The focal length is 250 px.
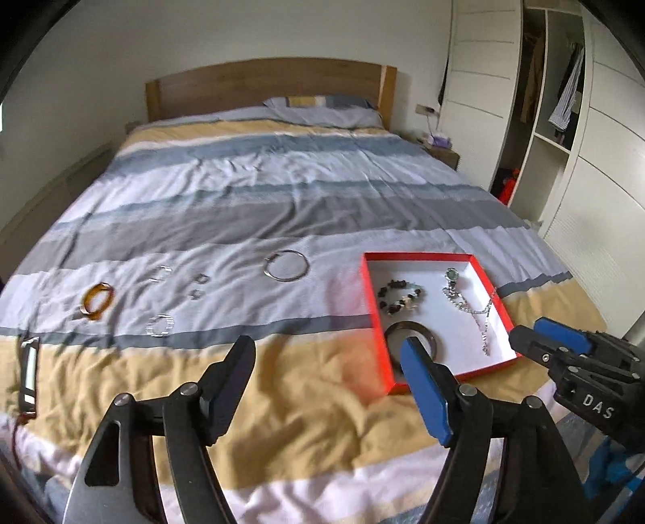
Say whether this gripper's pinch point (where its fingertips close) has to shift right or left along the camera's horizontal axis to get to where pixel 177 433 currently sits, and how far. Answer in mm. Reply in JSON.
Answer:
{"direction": "left", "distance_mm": 42}

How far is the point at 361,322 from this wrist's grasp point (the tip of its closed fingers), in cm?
19.8

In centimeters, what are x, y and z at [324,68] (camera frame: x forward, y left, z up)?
(127.6, 2.3, 142.0)

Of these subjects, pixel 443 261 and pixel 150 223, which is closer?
pixel 443 261

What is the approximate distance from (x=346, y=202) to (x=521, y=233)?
485 mm

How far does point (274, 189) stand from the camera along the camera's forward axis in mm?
593

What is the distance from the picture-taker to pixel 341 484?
17.4 centimetres

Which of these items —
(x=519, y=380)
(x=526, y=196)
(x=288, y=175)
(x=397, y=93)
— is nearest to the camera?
(x=519, y=380)

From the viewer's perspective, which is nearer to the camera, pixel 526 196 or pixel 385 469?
pixel 385 469

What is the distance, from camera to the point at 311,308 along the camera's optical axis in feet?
1.082

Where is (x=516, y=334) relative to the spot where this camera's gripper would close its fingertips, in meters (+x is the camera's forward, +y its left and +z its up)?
(0.005, -0.133, -0.007)

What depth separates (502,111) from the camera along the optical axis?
40.03 inches

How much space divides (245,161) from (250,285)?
605 millimetres

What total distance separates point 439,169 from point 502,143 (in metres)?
0.839

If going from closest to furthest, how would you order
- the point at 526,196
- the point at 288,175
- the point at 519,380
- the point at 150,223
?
the point at 519,380 → the point at 150,223 → the point at 288,175 → the point at 526,196

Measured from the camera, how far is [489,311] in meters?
0.334

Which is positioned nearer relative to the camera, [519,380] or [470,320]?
[519,380]

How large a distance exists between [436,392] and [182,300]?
34.9cm

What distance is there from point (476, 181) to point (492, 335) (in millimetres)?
1588

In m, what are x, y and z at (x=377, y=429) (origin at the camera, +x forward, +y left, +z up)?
(0.221, -0.052, -0.161)

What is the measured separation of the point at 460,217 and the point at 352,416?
53.1 cm

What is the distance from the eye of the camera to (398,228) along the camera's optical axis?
1.575 ft

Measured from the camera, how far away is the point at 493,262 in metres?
0.424

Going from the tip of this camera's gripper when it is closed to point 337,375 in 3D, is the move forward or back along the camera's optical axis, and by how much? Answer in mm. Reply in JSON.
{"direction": "forward", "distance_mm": 131}

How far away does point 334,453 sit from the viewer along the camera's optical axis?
198 mm

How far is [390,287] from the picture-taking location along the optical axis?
1.198 feet

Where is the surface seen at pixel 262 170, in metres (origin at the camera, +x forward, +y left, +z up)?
(0.700, 0.203, 0.322)
